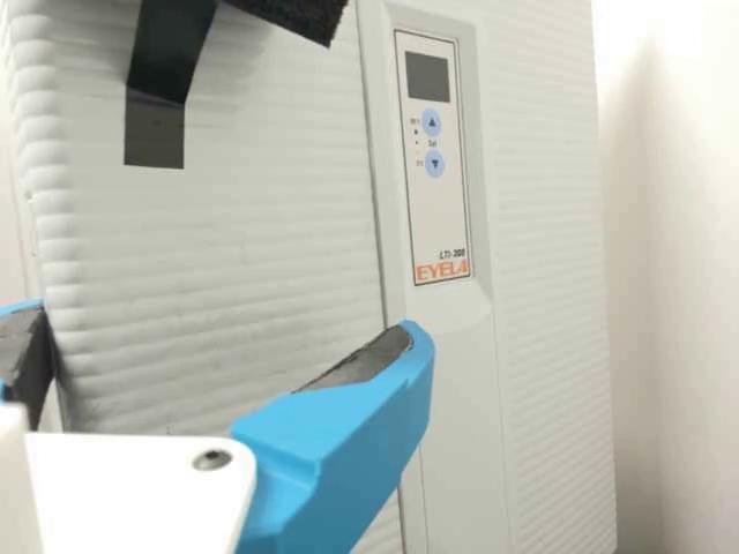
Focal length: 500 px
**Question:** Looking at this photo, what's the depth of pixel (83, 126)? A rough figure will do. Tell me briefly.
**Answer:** Roughly 12 centimetres.

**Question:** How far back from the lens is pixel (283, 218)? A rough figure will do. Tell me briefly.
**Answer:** Roughly 15 centimetres.

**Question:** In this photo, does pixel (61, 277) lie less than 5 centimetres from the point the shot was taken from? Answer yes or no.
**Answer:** no

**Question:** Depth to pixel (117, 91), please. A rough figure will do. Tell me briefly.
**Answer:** Its depth is about 12 centimetres.

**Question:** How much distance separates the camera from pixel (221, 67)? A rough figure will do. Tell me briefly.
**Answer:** That's 13 centimetres.

